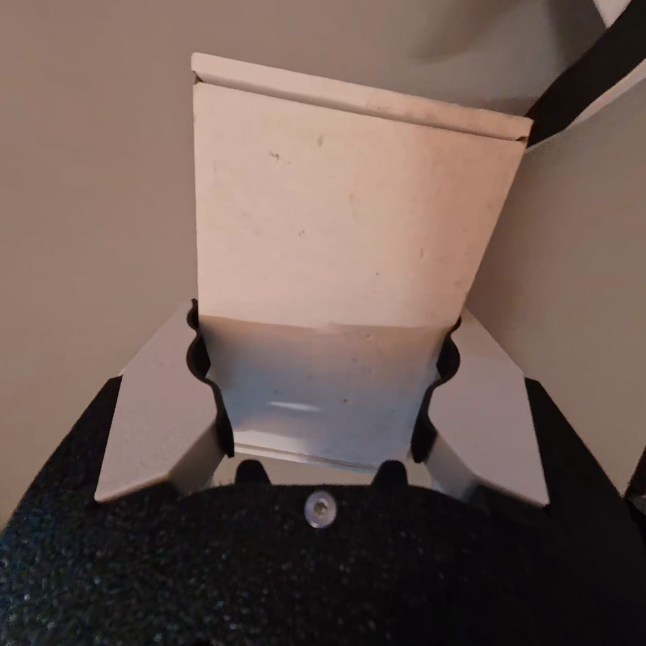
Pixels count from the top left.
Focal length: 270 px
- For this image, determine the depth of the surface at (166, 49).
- ~0.14m.
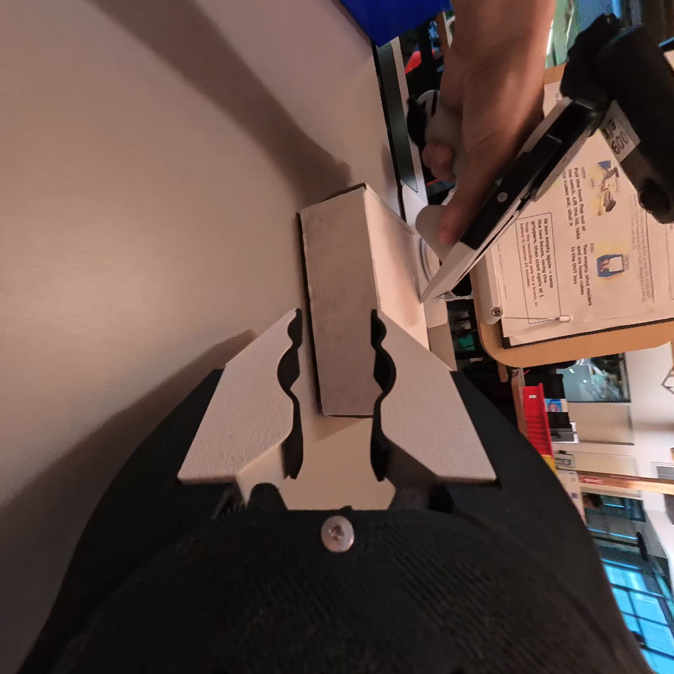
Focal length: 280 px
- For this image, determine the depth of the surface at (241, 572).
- ~0.05m.
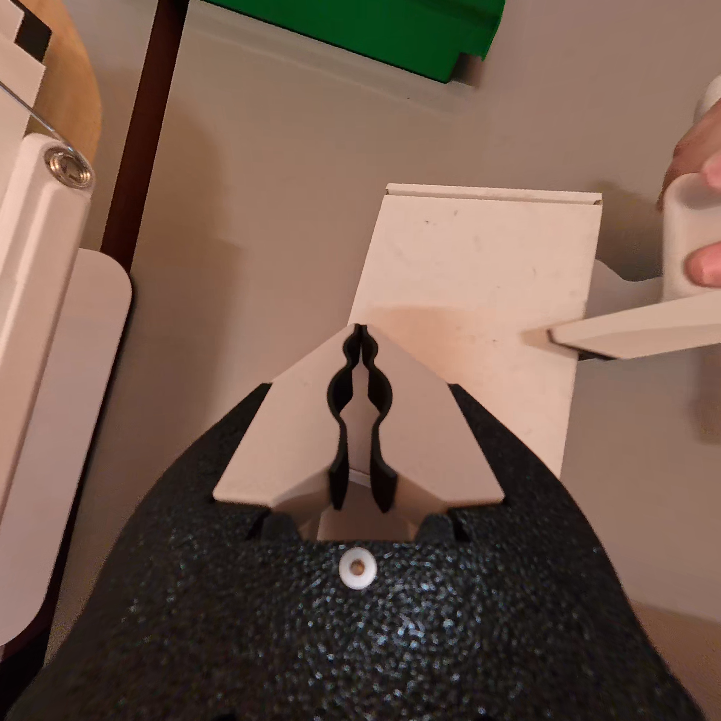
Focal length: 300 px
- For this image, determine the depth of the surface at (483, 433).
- ~0.08m.
